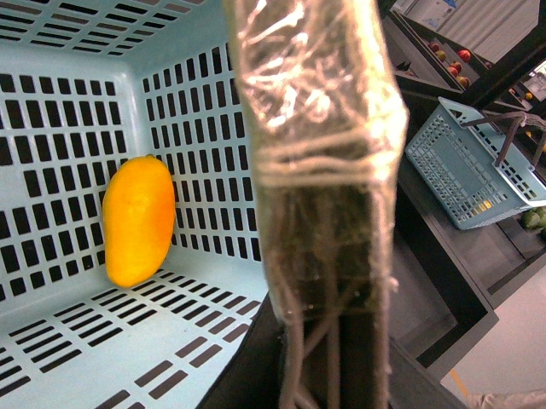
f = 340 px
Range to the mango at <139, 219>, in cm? Depth: 28.7 cm.
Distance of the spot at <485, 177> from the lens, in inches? I'd say 41.8 in.
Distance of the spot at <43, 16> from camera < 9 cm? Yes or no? No.
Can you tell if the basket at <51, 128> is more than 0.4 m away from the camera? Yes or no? No.
